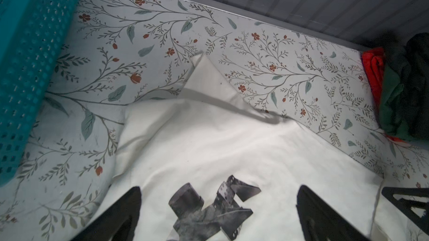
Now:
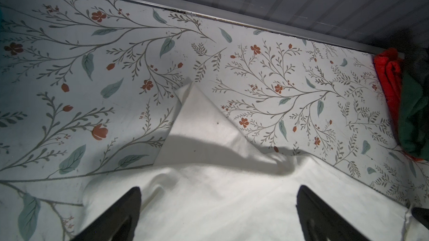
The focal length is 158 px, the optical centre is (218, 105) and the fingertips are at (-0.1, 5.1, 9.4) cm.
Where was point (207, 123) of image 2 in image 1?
[212, 83]
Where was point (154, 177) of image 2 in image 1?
[173, 106]
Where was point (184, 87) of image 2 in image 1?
[197, 56]
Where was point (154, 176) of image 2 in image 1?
[173, 105]
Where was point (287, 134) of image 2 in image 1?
[277, 102]
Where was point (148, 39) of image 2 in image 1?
[173, 20]
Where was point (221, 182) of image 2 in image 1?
[221, 118]
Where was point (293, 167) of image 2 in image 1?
[279, 124]
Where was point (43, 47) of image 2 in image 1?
[102, 18]
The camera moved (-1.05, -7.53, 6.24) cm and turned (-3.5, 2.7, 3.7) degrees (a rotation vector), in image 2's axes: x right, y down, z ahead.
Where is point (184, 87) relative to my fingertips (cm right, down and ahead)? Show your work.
Same point in image 1: (197, 56)
Lens distortion: small, but non-square pixels can throw off triangulation
Estimated depth ≈ 21.6 cm
Right of the camera ≈ -4.7 cm
Down from the camera ≈ -2.3 cm
Offset = (right, down, depth) − fingertips = (-4.7, -2.3, 21.6) − (-0.1, 5.1, 9.4) = (-4.6, -7.4, 12.2) cm
Is that point where the fingertips would close? no
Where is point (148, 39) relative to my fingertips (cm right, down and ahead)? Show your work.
Same point in image 1: (173, 20)
Lens distortion: small, but non-square pixels can throw off triangulation
Estimated depth ≈ 22.5 cm
Right of the camera ≈ -10.0 cm
Down from the camera ≈ -8.8 cm
Offset = (right, down, depth) − fingertips = (-10.0, -8.8, 22.5) − (-0.1, 5.1, 9.4) = (-9.9, -13.9, 13.1) cm
Is that point where the fingertips would close? no
